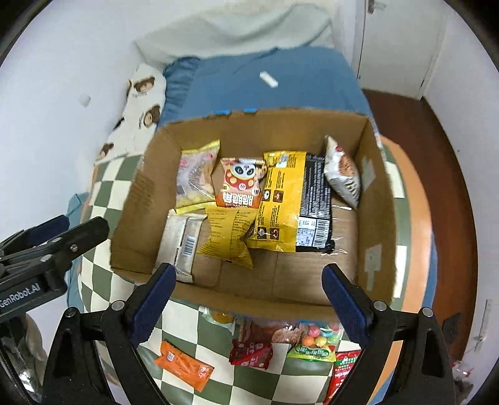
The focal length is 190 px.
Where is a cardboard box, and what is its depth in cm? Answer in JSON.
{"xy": [283, 287], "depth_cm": 24.7}
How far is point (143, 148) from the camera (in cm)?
89.8
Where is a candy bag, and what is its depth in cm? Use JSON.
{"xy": [195, 187], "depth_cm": 29.0}
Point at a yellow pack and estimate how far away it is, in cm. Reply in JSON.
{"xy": [229, 224], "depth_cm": 25.5}
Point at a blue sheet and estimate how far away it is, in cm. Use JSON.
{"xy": [314, 76], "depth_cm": 83.0}
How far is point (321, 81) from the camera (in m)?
0.809
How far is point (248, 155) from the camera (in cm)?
33.2
